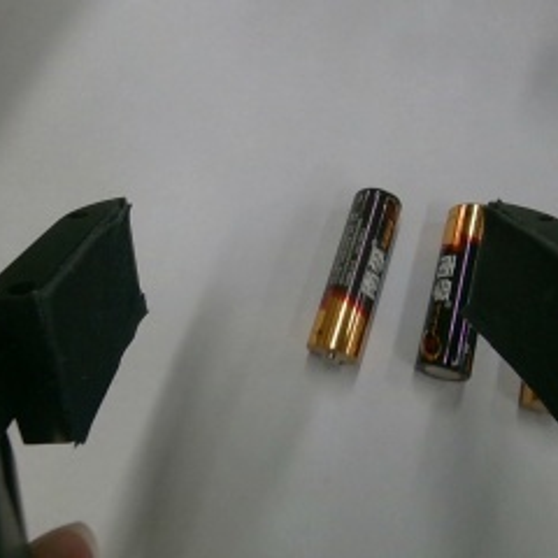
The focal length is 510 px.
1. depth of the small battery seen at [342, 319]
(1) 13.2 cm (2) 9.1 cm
1
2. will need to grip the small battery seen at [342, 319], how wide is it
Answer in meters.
0.014 m
